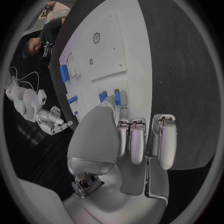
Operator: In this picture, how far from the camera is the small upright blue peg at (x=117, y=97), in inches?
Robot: Around 5.4 inches.
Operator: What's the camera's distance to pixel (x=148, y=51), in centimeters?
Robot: I'd estimate 8.9 centimeters.
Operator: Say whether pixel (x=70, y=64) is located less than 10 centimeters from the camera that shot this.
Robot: no
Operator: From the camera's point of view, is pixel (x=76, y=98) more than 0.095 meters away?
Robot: yes
